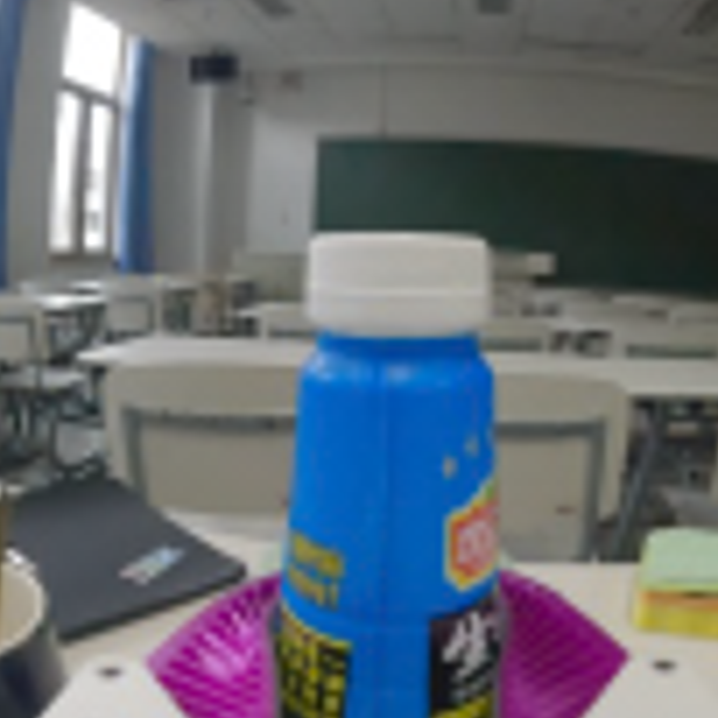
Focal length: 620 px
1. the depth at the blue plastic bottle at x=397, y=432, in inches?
4in
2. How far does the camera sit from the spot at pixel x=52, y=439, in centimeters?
262cm
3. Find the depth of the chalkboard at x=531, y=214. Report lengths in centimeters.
516cm
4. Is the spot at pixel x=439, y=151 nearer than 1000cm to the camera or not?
yep
